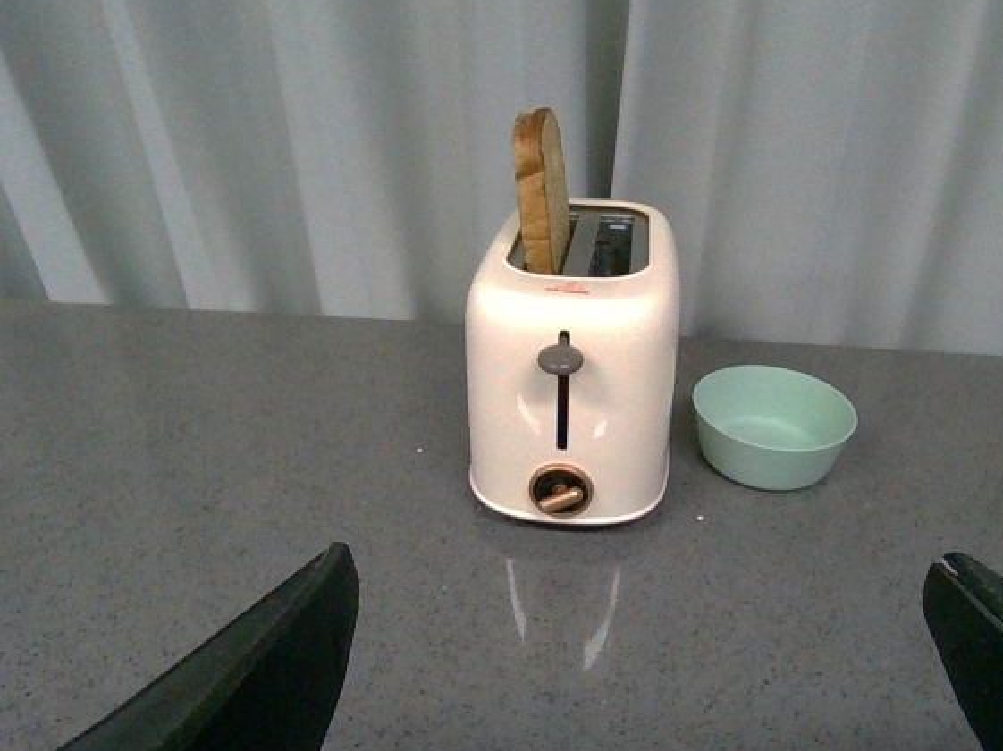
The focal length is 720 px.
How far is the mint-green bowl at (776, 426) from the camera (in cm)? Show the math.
Physical size ≈ 11.6 cm
Edge pixels: (694, 402), (840, 451)
Size in pixels = √((840 − 694)² + (451 − 402)²) = 154 px
Depth = focal length × physical size ÷ size in pixels = 720 × 11.6 ÷ 154 = 54.2 cm
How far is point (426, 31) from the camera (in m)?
0.605
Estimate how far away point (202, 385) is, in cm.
63.7
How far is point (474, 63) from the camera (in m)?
0.593
